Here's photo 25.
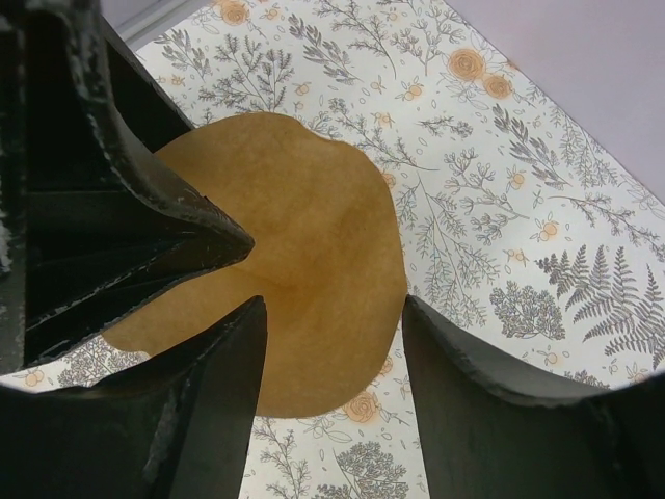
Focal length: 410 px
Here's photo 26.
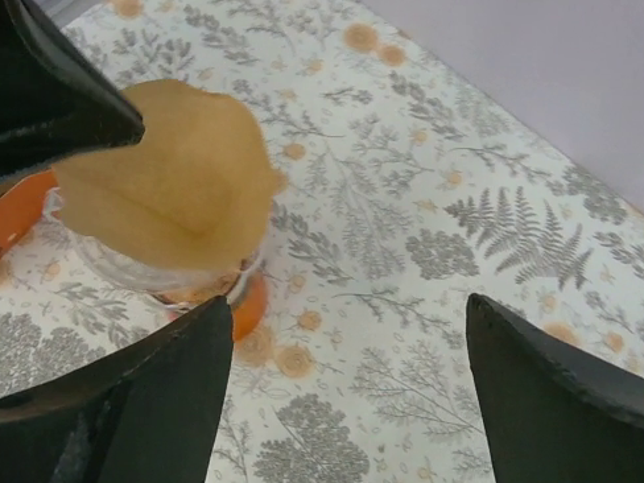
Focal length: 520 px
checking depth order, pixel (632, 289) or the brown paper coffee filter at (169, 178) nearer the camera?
the brown paper coffee filter at (169, 178)
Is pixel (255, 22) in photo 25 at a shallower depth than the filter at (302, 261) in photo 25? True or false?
false
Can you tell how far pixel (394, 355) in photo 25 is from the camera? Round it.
36 centimeters
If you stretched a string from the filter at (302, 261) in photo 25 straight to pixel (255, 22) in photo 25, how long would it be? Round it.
37 centimeters
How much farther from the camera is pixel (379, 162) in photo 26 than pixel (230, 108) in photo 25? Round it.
12 centimeters
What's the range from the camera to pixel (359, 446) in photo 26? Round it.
44 centimeters
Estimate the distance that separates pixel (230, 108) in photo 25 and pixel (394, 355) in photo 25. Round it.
29 centimeters
